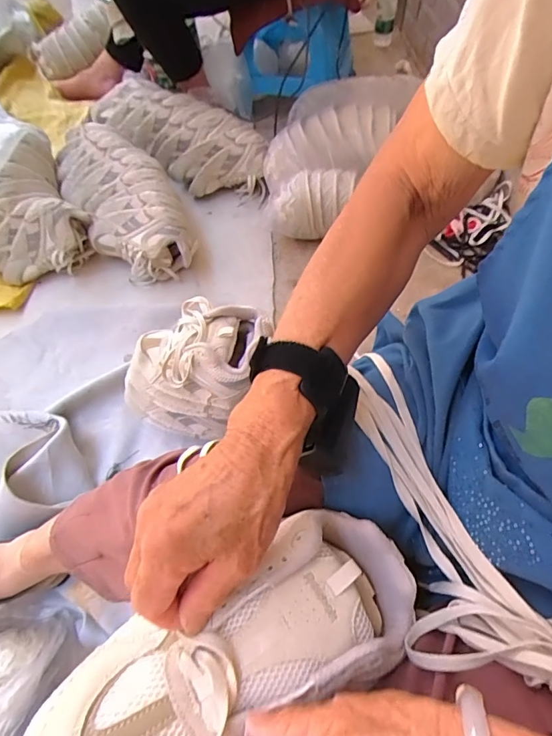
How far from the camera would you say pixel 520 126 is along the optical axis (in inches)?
8.81

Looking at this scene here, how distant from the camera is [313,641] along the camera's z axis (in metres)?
0.246

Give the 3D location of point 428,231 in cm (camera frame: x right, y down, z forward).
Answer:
(10.9, -9.7, 31.0)

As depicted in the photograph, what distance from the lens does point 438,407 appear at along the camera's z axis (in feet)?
1.079

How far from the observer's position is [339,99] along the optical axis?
3.446 feet

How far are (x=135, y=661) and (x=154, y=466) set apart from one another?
159 millimetres

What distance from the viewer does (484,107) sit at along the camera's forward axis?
0.733 ft

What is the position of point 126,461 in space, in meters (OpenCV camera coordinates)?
(-0.249, 0.157, 0.734)

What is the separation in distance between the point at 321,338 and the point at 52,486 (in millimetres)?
585

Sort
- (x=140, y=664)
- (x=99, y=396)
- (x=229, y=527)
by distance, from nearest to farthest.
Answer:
1. (x=229, y=527)
2. (x=140, y=664)
3. (x=99, y=396)

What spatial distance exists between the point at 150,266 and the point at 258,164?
38.3cm

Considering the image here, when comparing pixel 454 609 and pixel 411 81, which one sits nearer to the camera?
pixel 454 609

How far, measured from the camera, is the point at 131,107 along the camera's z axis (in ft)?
3.784

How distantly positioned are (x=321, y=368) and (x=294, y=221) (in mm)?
756

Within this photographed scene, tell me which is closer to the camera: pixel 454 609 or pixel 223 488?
pixel 223 488

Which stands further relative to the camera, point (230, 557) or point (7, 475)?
point (7, 475)

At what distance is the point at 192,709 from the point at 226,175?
1099mm

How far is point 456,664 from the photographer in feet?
0.812

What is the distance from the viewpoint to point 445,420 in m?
0.325

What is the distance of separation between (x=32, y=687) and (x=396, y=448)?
0.484m

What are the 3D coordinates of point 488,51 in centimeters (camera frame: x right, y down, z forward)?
(10.3, -15.3, 21.3)

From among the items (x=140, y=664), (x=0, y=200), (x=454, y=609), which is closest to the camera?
(x=140, y=664)

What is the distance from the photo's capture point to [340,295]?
269 mm
